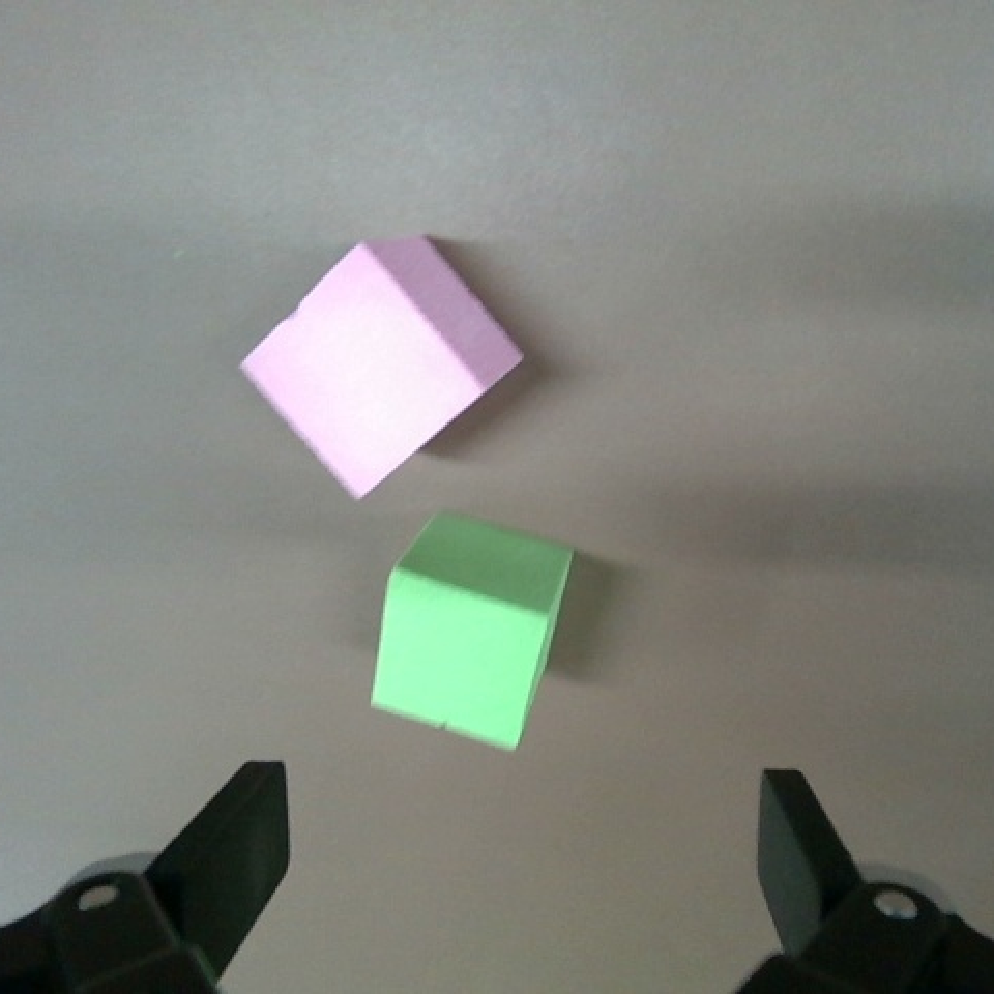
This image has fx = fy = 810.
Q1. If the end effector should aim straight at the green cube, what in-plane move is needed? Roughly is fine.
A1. left 3 cm; up 1 cm

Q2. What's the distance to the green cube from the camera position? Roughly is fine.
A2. roughly 29 cm

